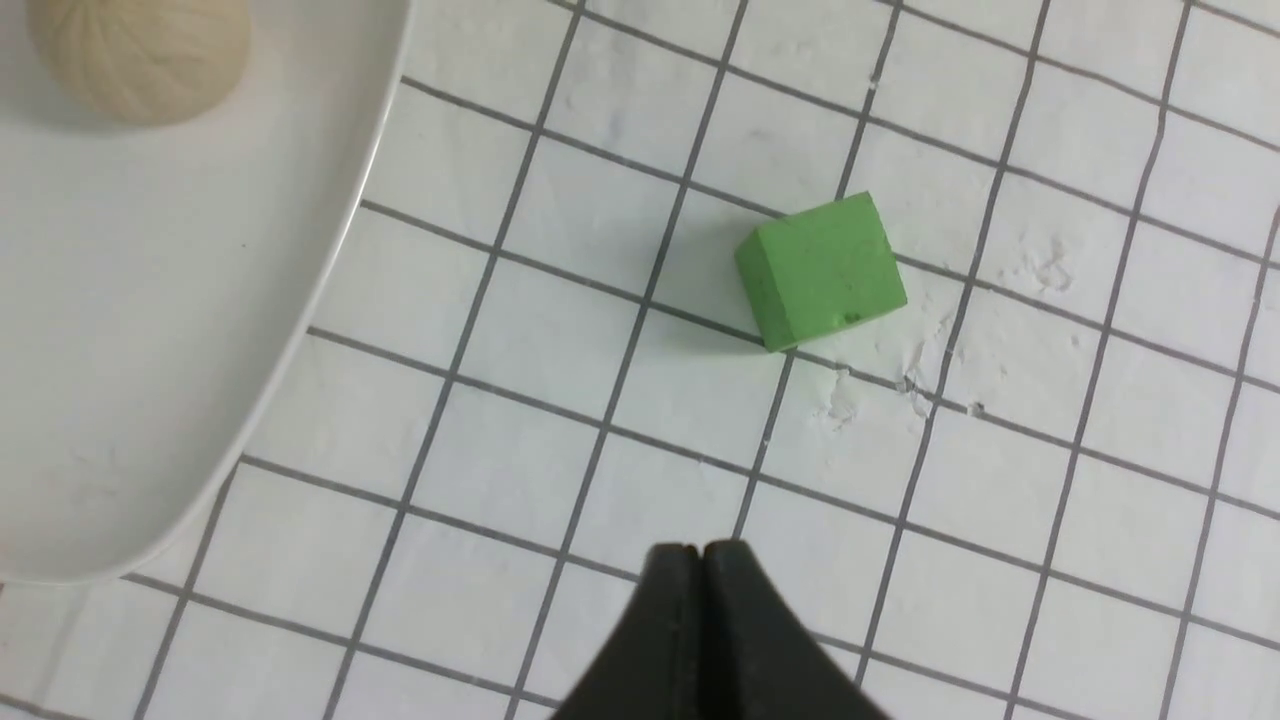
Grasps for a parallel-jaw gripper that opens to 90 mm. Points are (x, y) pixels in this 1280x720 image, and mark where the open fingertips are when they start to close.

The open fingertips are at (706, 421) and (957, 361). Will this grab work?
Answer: No

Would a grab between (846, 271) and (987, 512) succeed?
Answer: No

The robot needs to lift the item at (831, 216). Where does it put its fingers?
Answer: [[794, 204], [820, 367]]

